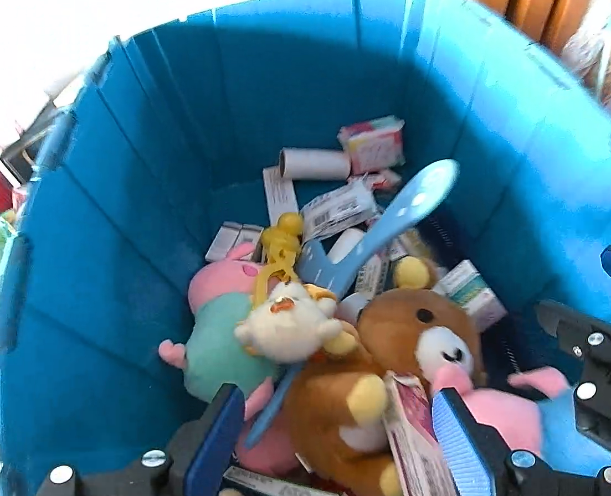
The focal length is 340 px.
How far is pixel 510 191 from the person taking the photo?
292 mm

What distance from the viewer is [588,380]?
81 mm

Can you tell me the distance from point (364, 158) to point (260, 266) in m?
0.237

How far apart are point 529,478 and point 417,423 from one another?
0.133m

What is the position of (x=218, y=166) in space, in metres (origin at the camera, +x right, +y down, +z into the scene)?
(-0.130, -0.123, 0.489)

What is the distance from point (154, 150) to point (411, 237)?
1.020 ft

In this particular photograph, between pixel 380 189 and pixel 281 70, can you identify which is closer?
pixel 281 70

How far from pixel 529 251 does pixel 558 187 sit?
0.074 metres

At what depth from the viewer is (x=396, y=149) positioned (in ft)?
1.552

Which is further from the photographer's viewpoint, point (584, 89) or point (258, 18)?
point (258, 18)

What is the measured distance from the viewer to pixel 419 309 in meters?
0.240

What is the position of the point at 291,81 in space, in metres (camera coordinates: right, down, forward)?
(-0.022, -0.219, 0.407)

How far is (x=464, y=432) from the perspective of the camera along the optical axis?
77mm

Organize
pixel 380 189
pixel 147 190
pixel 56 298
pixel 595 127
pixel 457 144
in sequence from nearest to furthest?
pixel 56 298 → pixel 595 127 → pixel 147 190 → pixel 457 144 → pixel 380 189

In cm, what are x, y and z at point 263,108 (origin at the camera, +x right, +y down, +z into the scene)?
(-5.9, -19.0, 43.2)

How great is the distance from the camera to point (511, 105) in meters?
0.261

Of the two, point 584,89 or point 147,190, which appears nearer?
point 584,89

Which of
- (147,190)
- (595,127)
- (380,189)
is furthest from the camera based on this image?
(380,189)

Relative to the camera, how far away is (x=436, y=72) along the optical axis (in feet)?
1.202

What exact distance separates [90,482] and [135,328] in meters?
0.178

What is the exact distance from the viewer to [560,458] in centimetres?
12.6

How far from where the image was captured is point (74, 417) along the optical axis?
0.432ft

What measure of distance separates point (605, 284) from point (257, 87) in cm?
43.0
